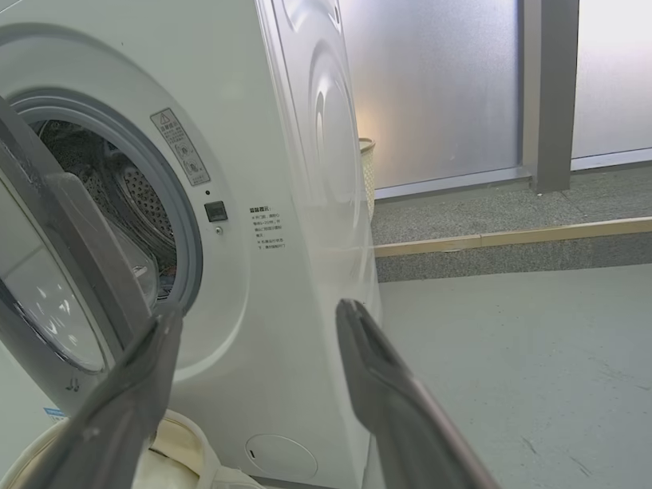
Of point (490, 9) and point (327, 198), nearest the camera position is point (327, 198).
For point (601, 13) versus point (15, 410), closer to the camera is point (15, 410).
Taking depth into account, point (601, 13) and point (440, 75) are 41.5 cm apart.
The distance between the lens and point (25, 5) is 34.4 cm.
The distance between the camera and point (258, 68) comes out to 34.7 cm.
